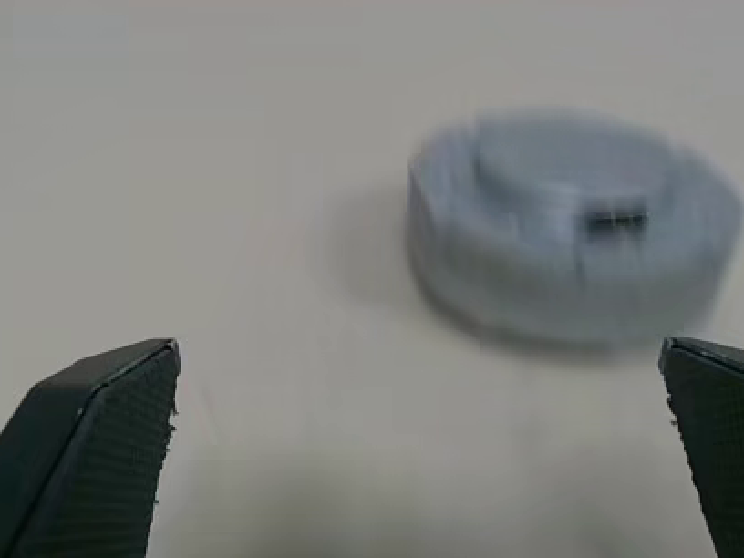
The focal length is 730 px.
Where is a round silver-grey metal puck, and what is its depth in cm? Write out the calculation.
Pixel: (568, 227)
Endpoints: (408, 206), (732, 249)
Span in the image = sqrt((732 - 408)**2 + (249 - 206)**2) = 327 px
Physical span ~ 7.9 cm
Depth = focal length * physical span / span in the image = 730 * 7.9 / 327 = 17.6 cm
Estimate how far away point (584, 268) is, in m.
0.16
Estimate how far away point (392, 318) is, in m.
0.19
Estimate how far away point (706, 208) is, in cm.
17.6
